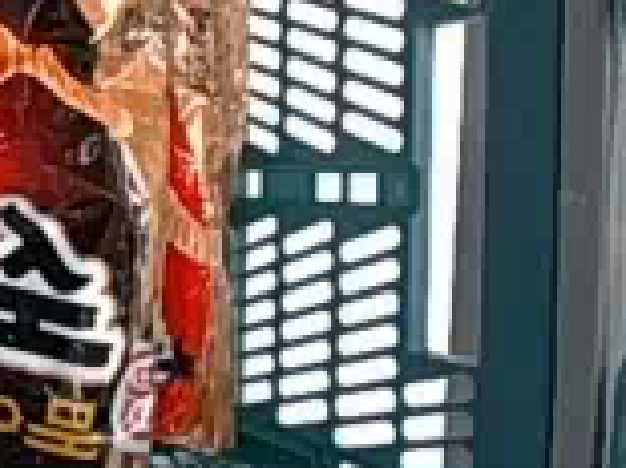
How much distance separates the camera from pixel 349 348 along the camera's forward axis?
267 mm

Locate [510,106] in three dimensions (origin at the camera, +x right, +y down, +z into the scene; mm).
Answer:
(46, -30, 217)

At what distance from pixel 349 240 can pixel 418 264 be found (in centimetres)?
2.6

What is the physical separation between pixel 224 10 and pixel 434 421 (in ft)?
0.452

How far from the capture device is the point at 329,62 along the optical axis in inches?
10.61

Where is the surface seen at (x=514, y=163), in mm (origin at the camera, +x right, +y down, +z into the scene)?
(46, -17, 217)

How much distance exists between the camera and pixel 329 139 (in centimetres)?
27.1

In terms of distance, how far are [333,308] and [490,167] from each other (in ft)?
0.235

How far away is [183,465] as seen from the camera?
0.281m

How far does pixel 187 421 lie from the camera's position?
0.884 ft

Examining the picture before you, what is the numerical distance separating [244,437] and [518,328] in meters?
0.120

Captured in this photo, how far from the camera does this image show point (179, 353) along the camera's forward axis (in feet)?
0.857

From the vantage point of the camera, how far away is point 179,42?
0.255m

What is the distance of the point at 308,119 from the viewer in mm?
276

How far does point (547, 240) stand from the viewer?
0.211 metres

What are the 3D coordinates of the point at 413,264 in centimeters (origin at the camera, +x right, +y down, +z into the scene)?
(2.6, 0.8, 24.8)
